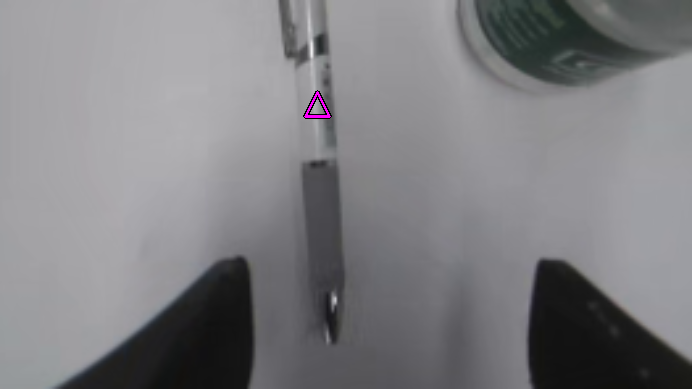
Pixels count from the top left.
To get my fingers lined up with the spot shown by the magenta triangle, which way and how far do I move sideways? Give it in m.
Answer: 0.022 left
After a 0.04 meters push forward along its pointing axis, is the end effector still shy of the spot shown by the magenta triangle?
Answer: Yep.
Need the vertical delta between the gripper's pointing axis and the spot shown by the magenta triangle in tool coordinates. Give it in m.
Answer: 0.012 up
